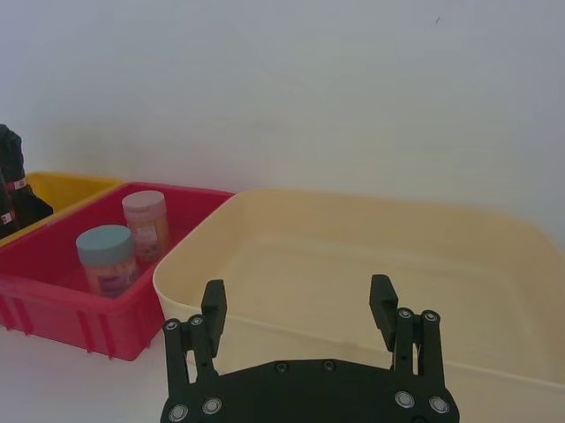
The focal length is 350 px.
Please tell me the depth of point (471, 41) as seen from the camera.
(A) 348 millimetres
(B) 530 millimetres
(C) 805 millimetres
(D) 229 millimetres
A
Camera distance of point (196, 48)?
(A) 433 millimetres
(B) 3524 millimetres
(C) 1752 millimetres
(D) 871 millimetres
A
If I'm looking through this camera, how far away is the cream tub at (494, 228)?
(A) 167 millimetres
(B) 261 millimetres
(C) 410 millimetres
C
How far does the camera sit from point (158, 335)?
(A) 332 millimetres
(B) 583 millimetres
(C) 108 millimetres
(D) 189 millimetres
A
Say the depth of point (359, 197).
(A) 277 millimetres
(B) 445 millimetres
B
Point (165, 43) further away than point (79, 318)?
(A) No
(B) Yes
B
How far away from the viewer does point (68, 77) sit?
(A) 497 millimetres
(B) 711 millimetres
A
